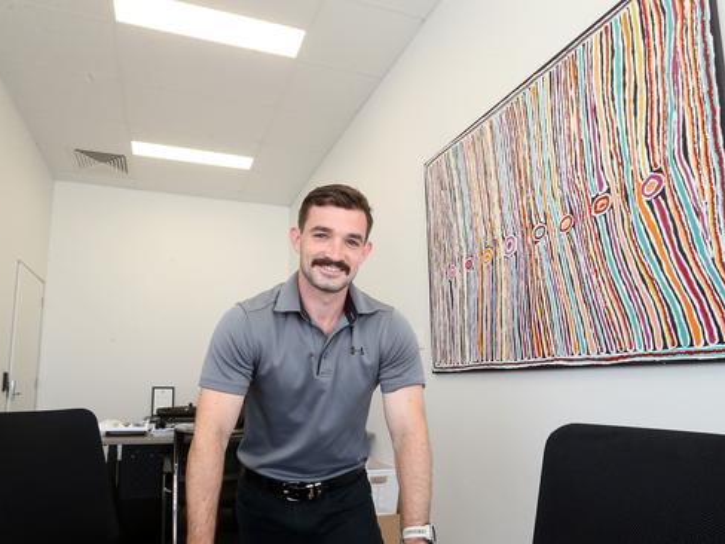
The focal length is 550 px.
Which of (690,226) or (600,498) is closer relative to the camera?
(600,498)

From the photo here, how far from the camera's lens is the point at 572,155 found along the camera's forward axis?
5.68 feet

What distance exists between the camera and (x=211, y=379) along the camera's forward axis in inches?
51.9

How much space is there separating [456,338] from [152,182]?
3.54 m

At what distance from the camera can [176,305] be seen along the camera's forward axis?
16.2 feet

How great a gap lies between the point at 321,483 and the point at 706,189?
3.74ft

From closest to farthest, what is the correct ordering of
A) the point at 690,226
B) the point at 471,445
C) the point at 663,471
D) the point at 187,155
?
1. the point at 663,471
2. the point at 690,226
3. the point at 471,445
4. the point at 187,155

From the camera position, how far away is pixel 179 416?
3229mm

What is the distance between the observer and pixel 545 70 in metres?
1.88

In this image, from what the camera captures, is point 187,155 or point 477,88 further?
point 187,155

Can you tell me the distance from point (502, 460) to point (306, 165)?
3.14 metres

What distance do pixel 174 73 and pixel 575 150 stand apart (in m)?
2.38

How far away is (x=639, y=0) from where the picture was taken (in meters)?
1.52

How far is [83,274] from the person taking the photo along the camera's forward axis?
4672 millimetres

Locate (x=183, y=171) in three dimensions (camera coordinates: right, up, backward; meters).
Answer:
(-1.54, 0.86, -4.61)

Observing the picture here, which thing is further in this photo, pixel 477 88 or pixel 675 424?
pixel 477 88

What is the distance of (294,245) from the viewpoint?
5.11 ft

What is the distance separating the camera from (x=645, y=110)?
4.83ft

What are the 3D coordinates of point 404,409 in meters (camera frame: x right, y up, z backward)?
(0.11, -0.36, -1.47)

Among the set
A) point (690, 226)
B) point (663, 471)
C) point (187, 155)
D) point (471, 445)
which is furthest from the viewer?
point (187, 155)

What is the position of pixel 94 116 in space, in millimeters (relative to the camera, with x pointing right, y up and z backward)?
(-1825, 1056, -3612)

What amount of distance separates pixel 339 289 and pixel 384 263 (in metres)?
1.82

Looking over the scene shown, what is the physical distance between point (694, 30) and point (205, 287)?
14.4ft
